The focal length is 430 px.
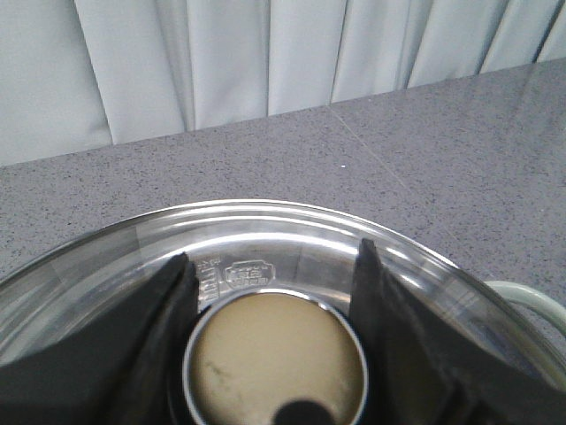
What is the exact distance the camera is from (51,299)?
16.5 cm

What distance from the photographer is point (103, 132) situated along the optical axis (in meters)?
0.48

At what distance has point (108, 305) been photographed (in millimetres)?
183

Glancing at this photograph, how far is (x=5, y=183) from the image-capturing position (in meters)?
0.44

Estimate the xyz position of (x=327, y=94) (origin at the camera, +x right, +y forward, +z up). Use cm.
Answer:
(5.8, 57.6, 13.1)

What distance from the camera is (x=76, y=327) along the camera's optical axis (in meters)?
0.17

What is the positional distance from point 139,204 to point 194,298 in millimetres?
326

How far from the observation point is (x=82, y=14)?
0.39 metres

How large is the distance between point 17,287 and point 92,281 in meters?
0.03

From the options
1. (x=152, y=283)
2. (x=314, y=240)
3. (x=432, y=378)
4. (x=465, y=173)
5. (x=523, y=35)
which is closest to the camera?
(x=432, y=378)

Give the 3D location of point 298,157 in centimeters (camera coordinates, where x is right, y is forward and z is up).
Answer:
(1.7, 49.3, 4.1)

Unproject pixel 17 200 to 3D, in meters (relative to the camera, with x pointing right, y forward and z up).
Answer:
(-0.256, 0.419, -0.007)

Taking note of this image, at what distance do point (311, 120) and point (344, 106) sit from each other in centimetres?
6.0

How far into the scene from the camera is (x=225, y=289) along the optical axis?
0.648 feet

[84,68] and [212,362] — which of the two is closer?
[212,362]

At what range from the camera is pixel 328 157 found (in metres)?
0.50

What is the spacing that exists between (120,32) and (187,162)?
14.2cm

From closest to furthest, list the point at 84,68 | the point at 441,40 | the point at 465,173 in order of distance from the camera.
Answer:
the point at 84,68 < the point at 465,173 < the point at 441,40

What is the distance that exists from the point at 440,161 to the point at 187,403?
0.47 meters

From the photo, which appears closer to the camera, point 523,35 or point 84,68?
point 84,68

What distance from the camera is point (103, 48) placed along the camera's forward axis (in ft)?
1.36

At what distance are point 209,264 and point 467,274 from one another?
11.2 cm

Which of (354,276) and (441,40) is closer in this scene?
(354,276)
